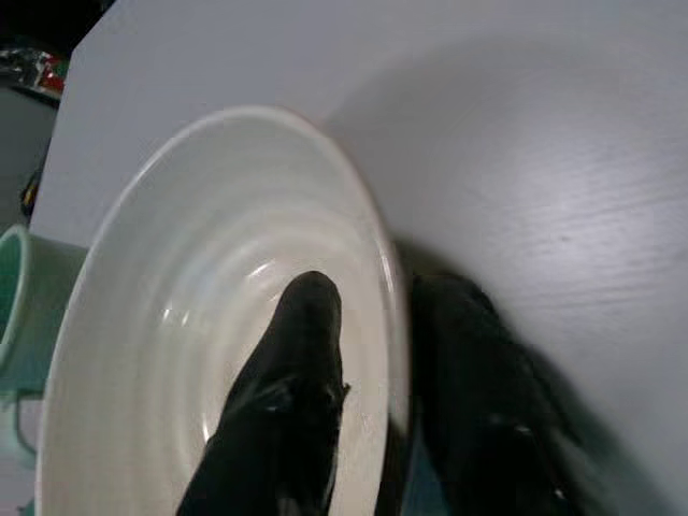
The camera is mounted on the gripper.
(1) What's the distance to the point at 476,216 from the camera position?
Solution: 0.136 m.
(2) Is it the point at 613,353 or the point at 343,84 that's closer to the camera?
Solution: The point at 613,353.
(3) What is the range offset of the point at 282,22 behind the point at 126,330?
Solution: 0.071 m.
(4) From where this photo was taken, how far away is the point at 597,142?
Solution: 0.118 m.
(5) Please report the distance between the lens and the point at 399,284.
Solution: 0.081 m.
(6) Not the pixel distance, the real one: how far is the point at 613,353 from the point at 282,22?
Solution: 0.233 m.
